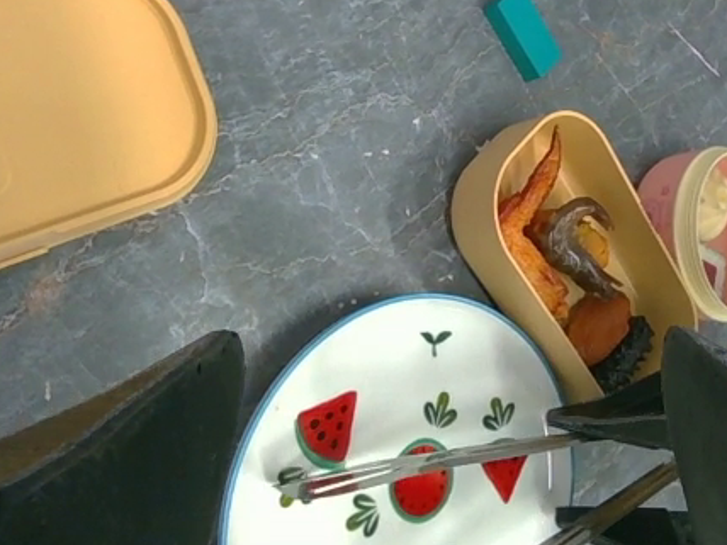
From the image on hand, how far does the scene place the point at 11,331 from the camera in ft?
0.945

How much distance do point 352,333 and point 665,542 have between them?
192mm

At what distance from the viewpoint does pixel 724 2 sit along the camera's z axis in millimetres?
540

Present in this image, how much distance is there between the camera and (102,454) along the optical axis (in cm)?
9.5

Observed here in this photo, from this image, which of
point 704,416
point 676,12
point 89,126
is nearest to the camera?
point 704,416

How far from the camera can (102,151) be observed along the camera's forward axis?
297 millimetres

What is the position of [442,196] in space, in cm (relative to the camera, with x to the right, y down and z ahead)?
(4.3, -4.1, 39.1)

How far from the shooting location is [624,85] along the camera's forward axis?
472 mm

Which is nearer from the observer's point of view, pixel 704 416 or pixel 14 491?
pixel 14 491

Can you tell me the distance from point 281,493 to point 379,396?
64 millimetres

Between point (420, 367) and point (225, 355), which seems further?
point (420, 367)

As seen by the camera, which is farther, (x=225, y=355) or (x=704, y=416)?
(x=225, y=355)

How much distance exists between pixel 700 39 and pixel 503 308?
0.965 feet

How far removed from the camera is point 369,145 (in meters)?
0.369

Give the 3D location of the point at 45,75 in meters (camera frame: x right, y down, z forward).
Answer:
(-0.116, -0.073, 0.286)

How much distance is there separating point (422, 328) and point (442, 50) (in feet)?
0.496

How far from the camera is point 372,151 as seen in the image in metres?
0.370

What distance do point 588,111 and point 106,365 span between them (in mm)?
319

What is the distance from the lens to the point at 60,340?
296 millimetres

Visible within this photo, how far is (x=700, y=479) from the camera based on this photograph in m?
0.117

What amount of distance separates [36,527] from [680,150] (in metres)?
0.512

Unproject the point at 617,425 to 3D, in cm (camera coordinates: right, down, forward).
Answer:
(12.7, 7.6, 35.5)

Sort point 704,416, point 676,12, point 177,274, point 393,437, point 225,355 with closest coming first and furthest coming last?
point 704,416 < point 225,355 < point 177,274 < point 393,437 < point 676,12
